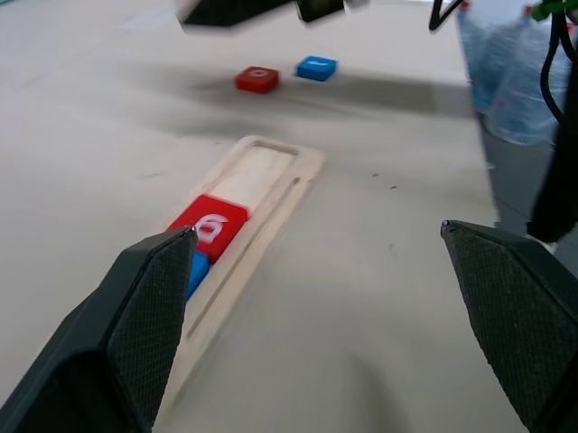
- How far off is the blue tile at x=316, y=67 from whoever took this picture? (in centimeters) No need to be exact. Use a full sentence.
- From the lens, the blue tile at x=316, y=67 is about 32 centimeters away.
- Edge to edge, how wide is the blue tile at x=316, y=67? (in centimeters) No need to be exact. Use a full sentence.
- From the image, the width of the blue tile at x=316, y=67 is estimated at 4 centimeters.
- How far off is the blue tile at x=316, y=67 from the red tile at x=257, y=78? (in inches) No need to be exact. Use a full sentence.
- Going straight from the red tile at x=257, y=78 to the blue tile at x=316, y=67 covers 2 inches.
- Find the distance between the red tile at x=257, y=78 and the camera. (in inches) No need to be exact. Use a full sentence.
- The red tile at x=257, y=78 lies at roughly 12 inches from the camera.
